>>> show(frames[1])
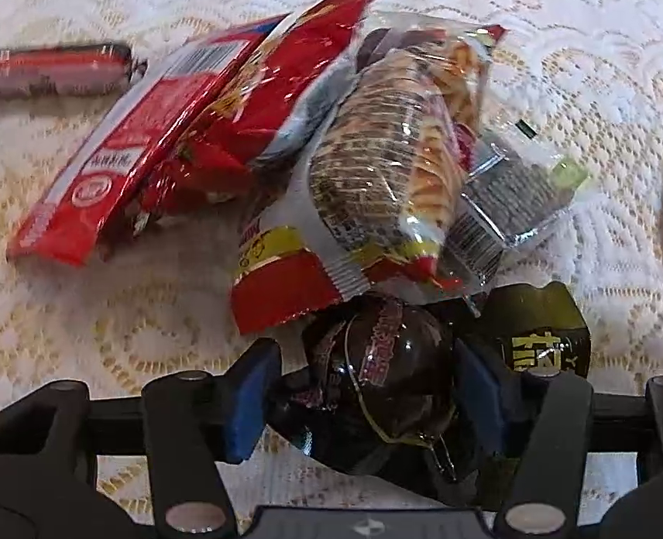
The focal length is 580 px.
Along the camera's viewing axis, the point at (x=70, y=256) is 16.2 cm out.
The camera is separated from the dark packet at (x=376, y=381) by 13.4 cm.
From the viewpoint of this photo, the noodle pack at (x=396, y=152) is 13.9 cm away.
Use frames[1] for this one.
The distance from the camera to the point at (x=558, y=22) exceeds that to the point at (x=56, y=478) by 22.2 cm.
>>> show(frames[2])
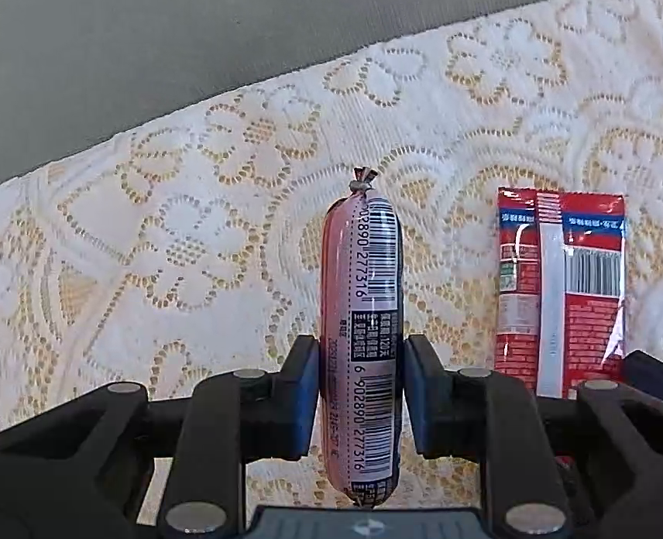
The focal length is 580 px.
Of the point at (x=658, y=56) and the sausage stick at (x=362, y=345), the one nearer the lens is the sausage stick at (x=362, y=345).
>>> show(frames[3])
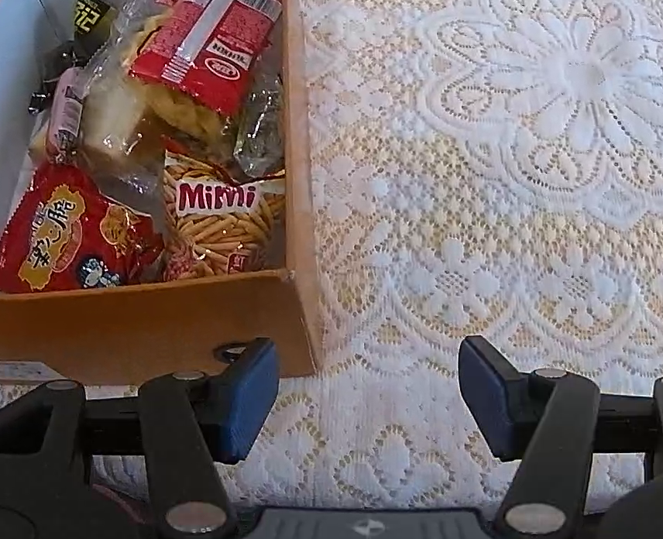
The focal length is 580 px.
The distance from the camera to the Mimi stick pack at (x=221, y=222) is 27.7 cm.
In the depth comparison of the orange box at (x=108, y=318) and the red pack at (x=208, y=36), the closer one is the orange box.
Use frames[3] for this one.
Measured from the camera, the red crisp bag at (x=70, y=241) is 29.9 cm away.
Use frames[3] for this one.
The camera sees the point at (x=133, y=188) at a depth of 30.5 cm.
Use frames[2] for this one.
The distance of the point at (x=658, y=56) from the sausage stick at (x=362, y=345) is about 25.2 cm.
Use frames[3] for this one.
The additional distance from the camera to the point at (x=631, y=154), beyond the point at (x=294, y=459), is 7.1 cm.
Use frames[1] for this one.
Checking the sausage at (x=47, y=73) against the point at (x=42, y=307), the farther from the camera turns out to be the sausage at (x=47, y=73).
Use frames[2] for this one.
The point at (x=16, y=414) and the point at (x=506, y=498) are 27.5 cm apart.
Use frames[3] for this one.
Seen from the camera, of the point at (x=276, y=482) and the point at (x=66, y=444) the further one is the point at (x=276, y=482).
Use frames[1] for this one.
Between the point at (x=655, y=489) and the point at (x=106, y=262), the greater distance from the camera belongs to the point at (x=106, y=262).
